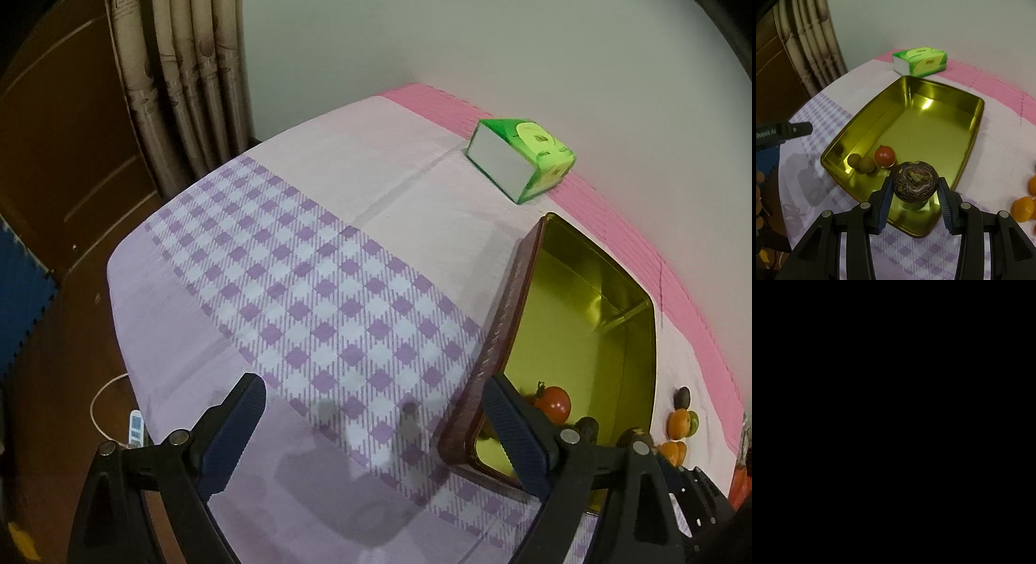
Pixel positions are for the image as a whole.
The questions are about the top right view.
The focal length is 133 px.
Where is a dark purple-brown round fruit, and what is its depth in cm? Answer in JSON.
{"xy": [915, 183], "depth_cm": 10.6}
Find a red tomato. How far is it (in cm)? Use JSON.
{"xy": [884, 156], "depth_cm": 18.0}
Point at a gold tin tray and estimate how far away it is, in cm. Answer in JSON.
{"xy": [925, 129], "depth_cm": 23.2}
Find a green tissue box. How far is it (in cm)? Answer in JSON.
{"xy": [920, 61], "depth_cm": 29.1}
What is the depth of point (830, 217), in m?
0.059
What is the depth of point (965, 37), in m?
0.300
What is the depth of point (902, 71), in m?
0.328
